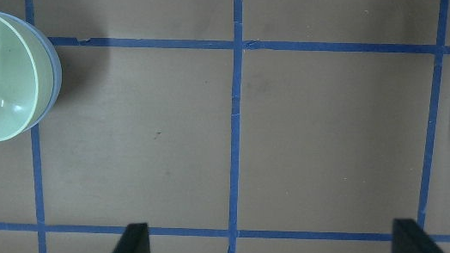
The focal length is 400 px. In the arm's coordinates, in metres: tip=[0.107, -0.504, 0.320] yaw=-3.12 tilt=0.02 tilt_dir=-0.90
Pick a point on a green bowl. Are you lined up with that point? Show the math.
Green bowl: pixel (7, 64)
Going straight down, the gripper lands at: (252, 108)
Offset right in the image ≈ -0.287 m
Offset up in the image ≈ 0.060 m
Image right, in the arm's axes = (cos(yaw), sin(yaw)) = (cos(-3.12), sin(-3.12)) = (-1.000, -0.022)
Image up, in the arm's axes = (-sin(yaw), cos(yaw)) = (0.022, -1.000)
Move = offset right · image right + offset up · image up = -0.287 · (-1.000, -0.022) + 0.060 · (0.022, -1.000) = (0.288, -0.054) m
Target = tip + move = (0.107, -0.504) + (0.288, -0.054) = (0.395, -0.558) m
Length of the move = √(0.288² + (-0.054)²) = 0.293 m
Lined up (within 0.02 m)? 0.293 ≥ 0.02, so no
